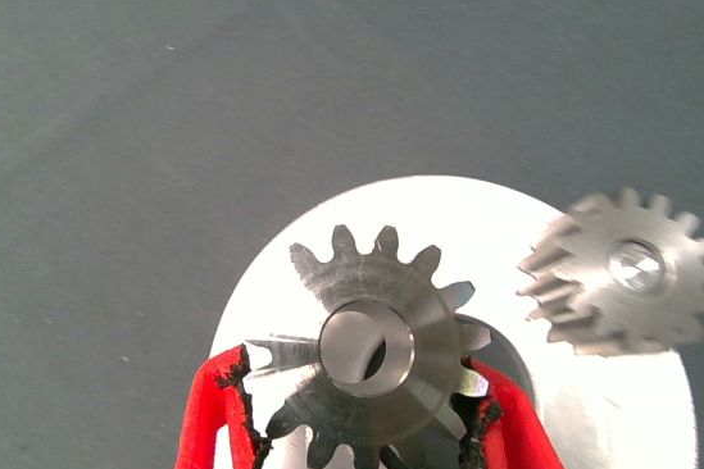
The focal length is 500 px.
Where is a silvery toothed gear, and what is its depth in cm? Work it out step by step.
Pixel: (616, 267)
Opposite edges: (612, 199), (612, 351)
Apparent span = 351 - 199 = 152 px
Physical span: about 3.8 cm
Distance = focal length * physical span / apparent span = 500 * 3.8 / 152 = 12.5 cm
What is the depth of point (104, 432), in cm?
14.2
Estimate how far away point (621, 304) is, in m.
0.117
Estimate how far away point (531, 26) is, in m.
0.177
